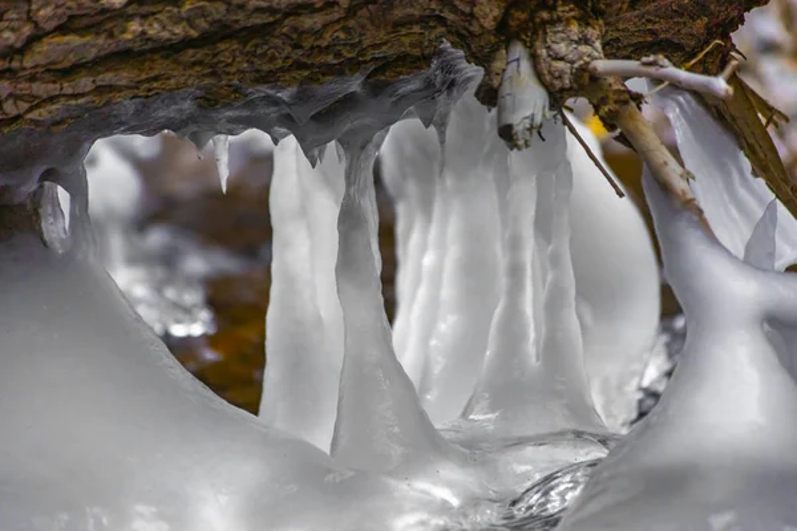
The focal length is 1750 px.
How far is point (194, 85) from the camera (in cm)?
109.0
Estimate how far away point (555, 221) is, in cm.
133.9
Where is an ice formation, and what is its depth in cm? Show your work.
Pixel: (535, 308)
Endpoints: (530, 433), (543, 122)
Apparent size = √((543 − 530)² + (433 − 122)²) = 311 px
Physical size ≈ 23.6 cm
Distance = focal length × physical size ÷ apparent size = 1750 × 23.6 ÷ 311 = 132.8 cm
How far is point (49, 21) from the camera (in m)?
1.016
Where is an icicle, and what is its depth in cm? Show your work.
Pixel: (465, 263)
Endpoints: (452, 420), (473, 96)
Apparent size = √((473 − 452)² + (420 − 96)²) = 325 px
Physical size ≈ 26.4 cm
Distance = focal length × physical size ÷ apparent size = 1750 × 26.4 ÷ 325 = 142.2 cm
